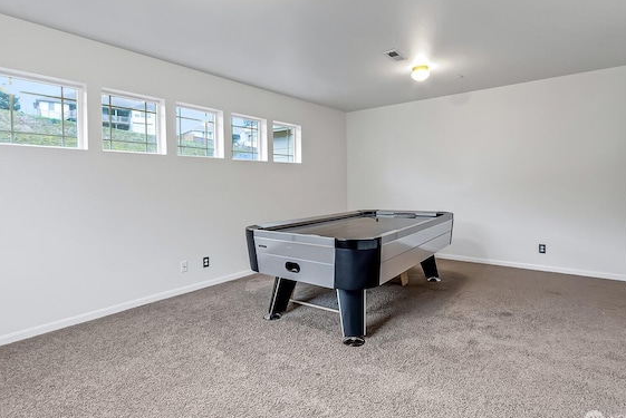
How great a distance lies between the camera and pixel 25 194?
253 cm

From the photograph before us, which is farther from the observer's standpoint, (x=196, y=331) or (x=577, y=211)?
(x=577, y=211)

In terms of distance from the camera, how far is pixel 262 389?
1.81 m

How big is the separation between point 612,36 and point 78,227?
15.0 ft

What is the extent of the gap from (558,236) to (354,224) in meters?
2.50

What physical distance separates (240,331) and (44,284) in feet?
4.92

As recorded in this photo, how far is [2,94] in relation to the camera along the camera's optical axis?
2.52 metres

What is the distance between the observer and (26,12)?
93.9 inches

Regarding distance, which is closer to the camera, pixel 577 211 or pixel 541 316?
pixel 541 316

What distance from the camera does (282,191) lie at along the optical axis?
4.54 metres

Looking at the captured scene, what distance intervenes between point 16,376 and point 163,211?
5.26ft

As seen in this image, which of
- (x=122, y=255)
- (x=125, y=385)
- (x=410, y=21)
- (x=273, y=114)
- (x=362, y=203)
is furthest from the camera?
(x=362, y=203)

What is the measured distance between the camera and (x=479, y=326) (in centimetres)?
248

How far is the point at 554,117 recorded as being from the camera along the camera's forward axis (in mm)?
3780

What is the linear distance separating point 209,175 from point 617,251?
4.44 metres

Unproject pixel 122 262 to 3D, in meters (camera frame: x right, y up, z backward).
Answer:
(-1.64, -0.46, -3.06)

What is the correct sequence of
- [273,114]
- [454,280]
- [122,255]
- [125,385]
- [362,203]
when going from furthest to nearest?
[362,203], [273,114], [454,280], [122,255], [125,385]

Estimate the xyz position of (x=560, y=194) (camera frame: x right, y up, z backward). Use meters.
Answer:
(2.87, 0.17, -3.81)

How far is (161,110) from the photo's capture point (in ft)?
11.0

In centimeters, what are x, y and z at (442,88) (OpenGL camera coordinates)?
(164, 153, -420)

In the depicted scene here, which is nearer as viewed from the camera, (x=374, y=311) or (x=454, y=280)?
(x=374, y=311)

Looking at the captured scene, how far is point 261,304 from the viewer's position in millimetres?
3074

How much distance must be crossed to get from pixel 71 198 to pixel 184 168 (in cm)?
99
